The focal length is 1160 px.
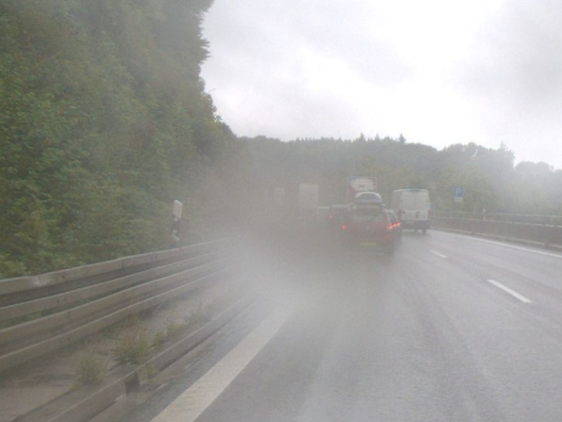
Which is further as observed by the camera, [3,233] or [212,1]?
[212,1]

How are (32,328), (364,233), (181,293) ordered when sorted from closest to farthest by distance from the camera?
(32,328) < (181,293) < (364,233)

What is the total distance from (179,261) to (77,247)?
10.5ft

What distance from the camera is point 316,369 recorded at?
1114 cm

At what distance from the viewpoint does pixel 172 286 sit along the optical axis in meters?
16.2

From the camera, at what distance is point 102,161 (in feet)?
63.0

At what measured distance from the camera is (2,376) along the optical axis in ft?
30.6

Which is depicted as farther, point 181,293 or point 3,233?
point 181,293

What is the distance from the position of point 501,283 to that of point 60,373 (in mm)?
15263

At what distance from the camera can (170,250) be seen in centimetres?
1733

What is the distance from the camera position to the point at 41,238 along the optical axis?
43.0 ft

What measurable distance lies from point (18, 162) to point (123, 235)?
282cm

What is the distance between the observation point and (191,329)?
14071mm

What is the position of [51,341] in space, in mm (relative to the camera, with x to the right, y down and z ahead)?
(-1996, 1094, 10575)

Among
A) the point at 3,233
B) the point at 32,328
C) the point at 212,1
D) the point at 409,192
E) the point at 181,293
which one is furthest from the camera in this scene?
the point at 212,1

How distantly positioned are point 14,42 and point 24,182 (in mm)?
7789

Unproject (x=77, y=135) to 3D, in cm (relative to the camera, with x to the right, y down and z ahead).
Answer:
(-319, -114, 1894)

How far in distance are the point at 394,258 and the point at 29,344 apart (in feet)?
83.8

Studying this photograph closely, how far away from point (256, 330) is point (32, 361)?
16.1 ft

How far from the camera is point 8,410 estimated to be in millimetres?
8169

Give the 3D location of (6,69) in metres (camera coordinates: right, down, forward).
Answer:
(-4.49, -2.23, 20.00)

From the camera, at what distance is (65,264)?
41.9ft
